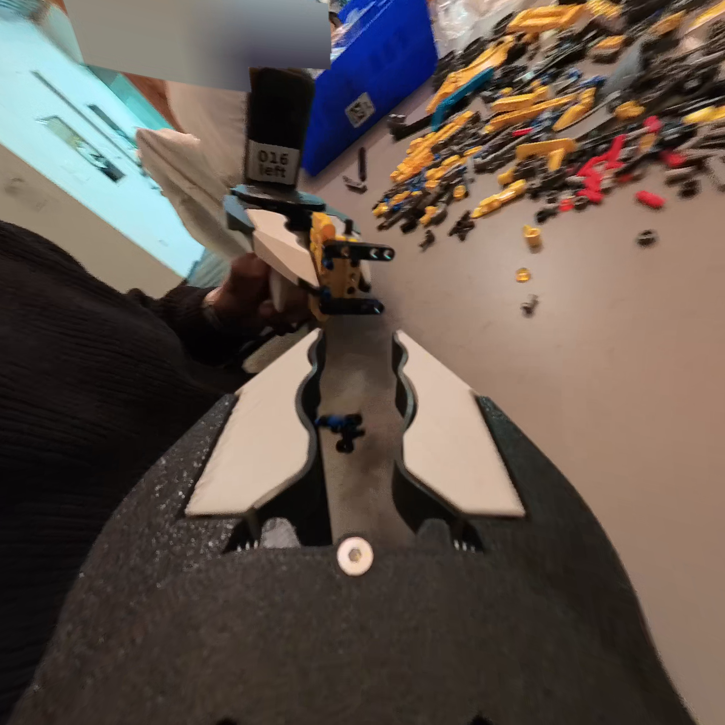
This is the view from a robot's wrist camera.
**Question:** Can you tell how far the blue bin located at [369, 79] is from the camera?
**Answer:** 46.8 cm

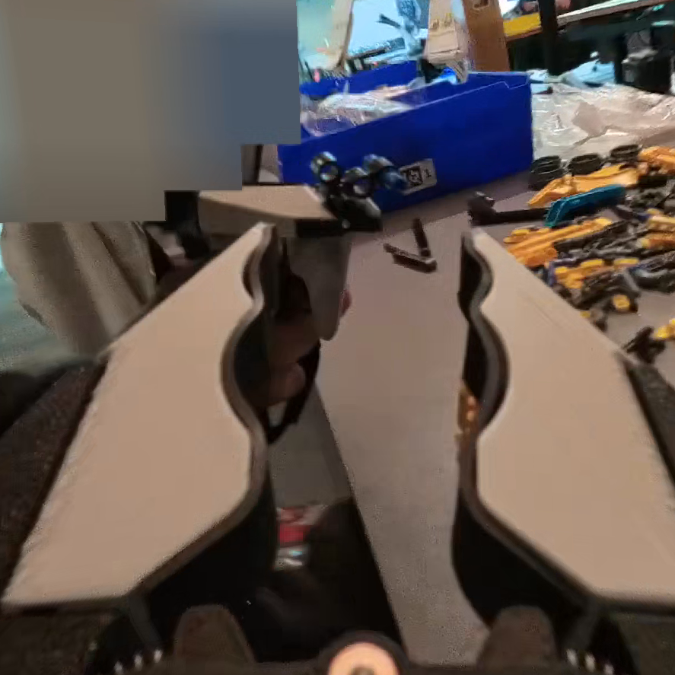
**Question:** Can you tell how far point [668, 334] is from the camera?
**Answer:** 30.4 cm

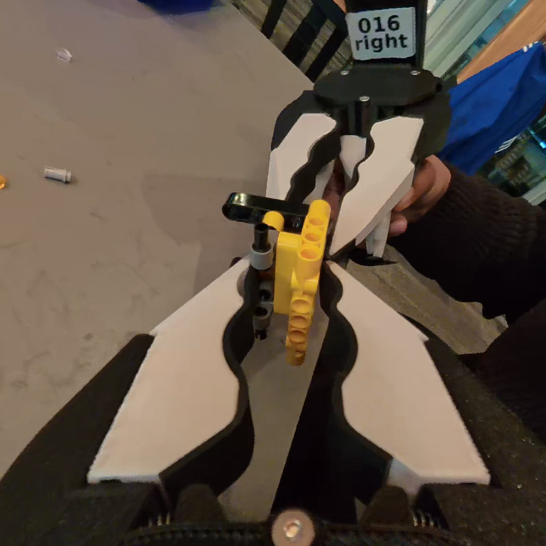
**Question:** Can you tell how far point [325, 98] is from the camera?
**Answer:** 22.3 cm

